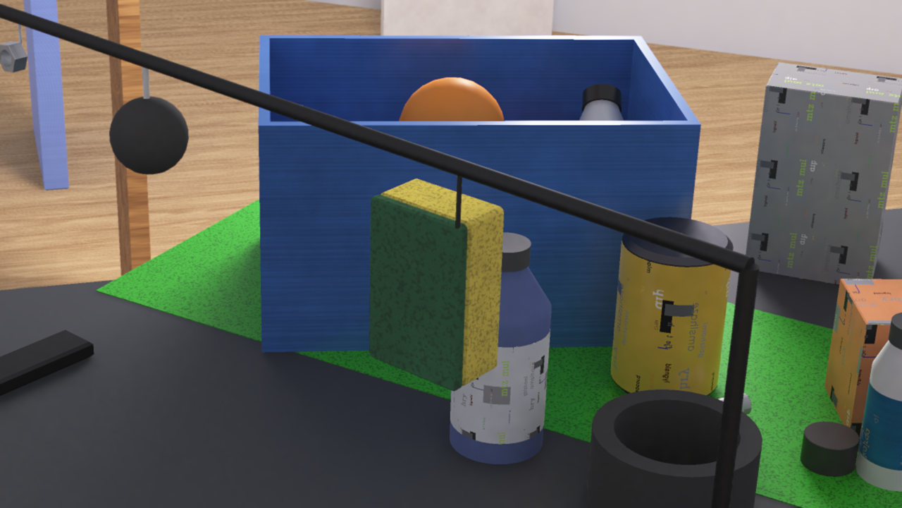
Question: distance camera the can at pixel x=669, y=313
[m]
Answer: 1.082 meters

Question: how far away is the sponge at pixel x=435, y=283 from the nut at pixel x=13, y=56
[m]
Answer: 0.317 meters

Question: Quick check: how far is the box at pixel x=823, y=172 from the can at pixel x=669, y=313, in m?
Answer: 0.254 meters

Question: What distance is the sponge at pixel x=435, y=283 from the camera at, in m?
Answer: 0.792 meters

